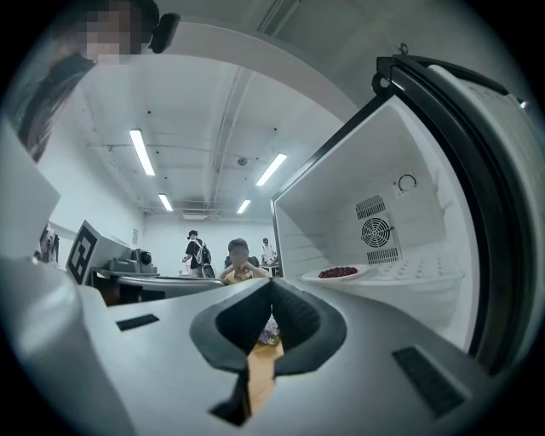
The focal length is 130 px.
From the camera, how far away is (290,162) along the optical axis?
3553 millimetres

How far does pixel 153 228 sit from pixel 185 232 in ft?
4.57

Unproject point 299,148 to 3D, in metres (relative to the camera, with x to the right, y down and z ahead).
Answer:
(0.690, -1.788, 3.119)

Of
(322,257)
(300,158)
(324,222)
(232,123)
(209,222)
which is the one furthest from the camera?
(209,222)

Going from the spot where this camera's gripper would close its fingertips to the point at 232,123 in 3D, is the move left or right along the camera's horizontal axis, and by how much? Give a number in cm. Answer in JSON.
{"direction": "left", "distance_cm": 75.2}

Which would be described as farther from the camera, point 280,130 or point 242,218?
point 242,218

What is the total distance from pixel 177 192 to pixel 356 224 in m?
4.97

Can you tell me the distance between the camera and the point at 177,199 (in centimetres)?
412.9

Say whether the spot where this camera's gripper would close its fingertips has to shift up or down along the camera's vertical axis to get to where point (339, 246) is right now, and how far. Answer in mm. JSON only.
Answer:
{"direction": "down", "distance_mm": 49}

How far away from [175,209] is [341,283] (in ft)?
18.32

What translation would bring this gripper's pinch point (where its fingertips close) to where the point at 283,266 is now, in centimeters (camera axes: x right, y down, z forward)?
(3.5, 8.7, 23.5)

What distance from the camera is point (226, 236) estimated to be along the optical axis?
5.03m

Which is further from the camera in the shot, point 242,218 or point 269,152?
point 242,218

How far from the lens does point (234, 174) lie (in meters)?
3.59

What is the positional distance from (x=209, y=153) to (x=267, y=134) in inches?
56.43

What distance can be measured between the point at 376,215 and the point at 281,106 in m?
2.72

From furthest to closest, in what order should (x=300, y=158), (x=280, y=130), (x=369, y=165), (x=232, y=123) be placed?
(x=300, y=158) → (x=280, y=130) → (x=232, y=123) → (x=369, y=165)

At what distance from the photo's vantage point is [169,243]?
4157 mm

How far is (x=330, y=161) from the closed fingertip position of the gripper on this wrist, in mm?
231

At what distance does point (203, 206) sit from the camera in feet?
15.51

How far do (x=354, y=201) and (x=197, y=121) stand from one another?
2884mm

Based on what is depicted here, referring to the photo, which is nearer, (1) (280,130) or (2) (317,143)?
(1) (280,130)

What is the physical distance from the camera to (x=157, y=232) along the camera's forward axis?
4.10 meters

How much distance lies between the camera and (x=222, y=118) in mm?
1929

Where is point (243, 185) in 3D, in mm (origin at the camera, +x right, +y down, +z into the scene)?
(-1003, -1049, 4181)

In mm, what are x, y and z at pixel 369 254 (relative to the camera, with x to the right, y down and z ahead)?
(273, 107, 308)

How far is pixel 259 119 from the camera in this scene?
87.54 inches
